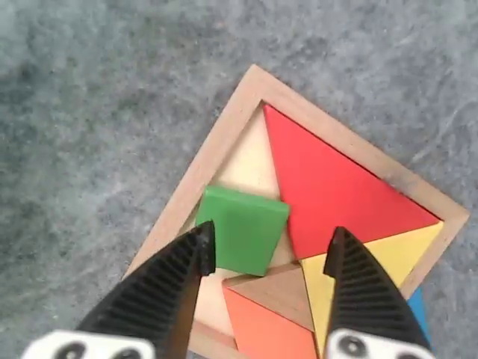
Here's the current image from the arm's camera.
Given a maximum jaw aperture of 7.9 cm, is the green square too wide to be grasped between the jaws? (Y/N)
N.
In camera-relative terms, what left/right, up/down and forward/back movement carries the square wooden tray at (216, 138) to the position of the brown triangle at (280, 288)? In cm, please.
2.7 cm right, 6.5 cm down, 1.2 cm forward.
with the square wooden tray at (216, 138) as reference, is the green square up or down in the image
Down.
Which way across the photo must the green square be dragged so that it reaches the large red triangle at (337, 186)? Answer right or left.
Right.
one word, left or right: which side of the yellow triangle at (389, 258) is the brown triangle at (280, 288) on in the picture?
Left.
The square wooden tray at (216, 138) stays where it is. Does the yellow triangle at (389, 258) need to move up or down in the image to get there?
Up.
